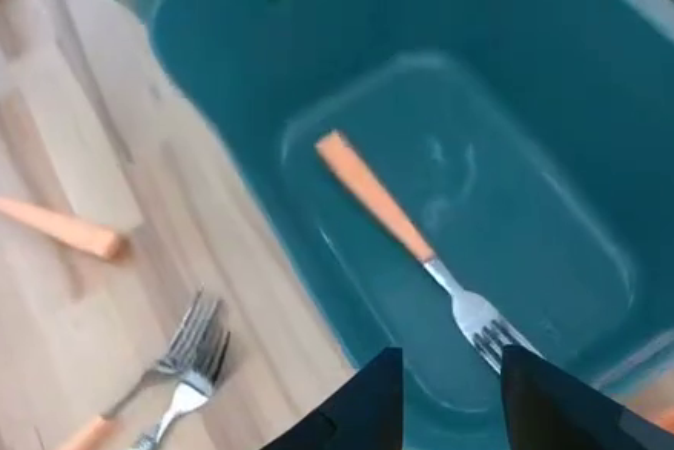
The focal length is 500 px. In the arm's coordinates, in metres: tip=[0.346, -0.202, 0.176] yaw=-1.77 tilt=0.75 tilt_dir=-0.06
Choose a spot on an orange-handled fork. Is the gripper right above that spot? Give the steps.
Orange-handled fork: pixel (413, 244)
Where the gripper would land: (468, 431)
Error right in the image ~ -0.029 m
Error up in the image ~ 0.108 m
Image right, in the arm's axes = (cos(yaw), sin(yaw)) = (cos(-1.77), sin(-1.77)) = (-0.198, -0.980)
Image up, in the arm's axes = (-sin(yaw), cos(yaw)) = (0.980, -0.198)
Move = error right * image right + error up * image up = -0.029 * (-0.198, -0.980) + 0.108 * (0.980, -0.198) = (0.112, 0.007) m
Target = tip + move = (0.346, -0.202) + (0.112, 0.007) = (0.458, -0.195) m
Length of the move = sqrt(0.112**2 + 0.007**2) = 0.112 m
Lined up (within 0.02 m)? 0.112 >= 0.02, so no
